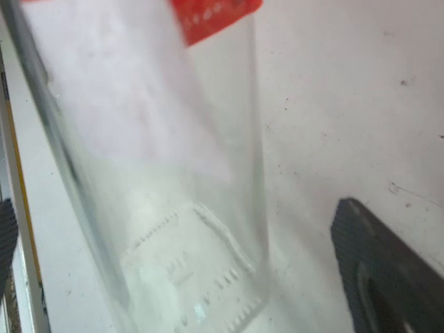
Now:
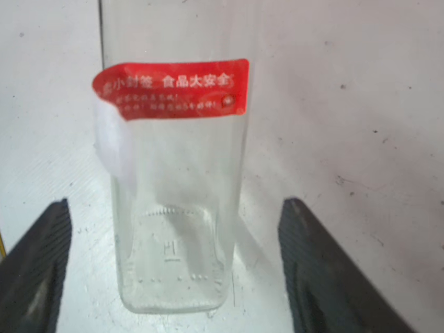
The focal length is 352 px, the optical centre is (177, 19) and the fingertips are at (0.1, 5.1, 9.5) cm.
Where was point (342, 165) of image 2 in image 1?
[398, 171]
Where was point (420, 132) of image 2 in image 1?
out of view
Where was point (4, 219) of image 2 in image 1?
[31, 186]
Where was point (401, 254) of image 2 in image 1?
out of view
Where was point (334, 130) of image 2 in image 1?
[390, 130]
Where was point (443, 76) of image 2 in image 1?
out of view
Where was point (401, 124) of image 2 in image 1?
out of view
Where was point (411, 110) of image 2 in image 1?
out of view
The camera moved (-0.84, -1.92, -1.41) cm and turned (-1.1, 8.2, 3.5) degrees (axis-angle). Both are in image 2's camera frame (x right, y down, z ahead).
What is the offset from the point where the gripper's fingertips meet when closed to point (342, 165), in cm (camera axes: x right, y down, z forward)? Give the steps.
Match in image 1: (398, 171)
Lens distortion: small
Without the rotation = (398, 171) rotated by (1.1, -8.2, -3.5) degrees = (340, 141)
Shift in y = 141 - 165 = -24 px
Pixels from centre = 141 - 19 = 122 px
Depth = (focal length × move down - pixels from centre × move ahead) / shift = (352 × (-1.92) - 122 × (-1.41)) / (-24) = (-675.84 - (-172.02)) / (-24) = -503.82 / (-24) = 21.0 cm
Right of the camera ≈ 9.9 cm
Down from the camera ≈ 8.1 cm
Offset = (right, down, depth) - fingertips = (9.9, 8.1, 21.0) - (0.1, 5.1, 9.5) = (9.8, 3.0, 11.5) cm
If I closed now, would that point be between the fingertips? no
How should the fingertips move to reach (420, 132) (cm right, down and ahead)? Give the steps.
Match in image 1: out of view, so can't triangulate
Depth by eye ≈ 21.2 cm
Right of the camera ≈ 14.7 cm
Down from the camera ≈ 6.3 cm
Offset = (right, down, depth) - fingertips = (14.7, 6.3, 21.2) - (0.1, 5.1, 9.5) = (14.6, 1.2, 11.7) cm
If I closed now, would that point be between the fingertips? no
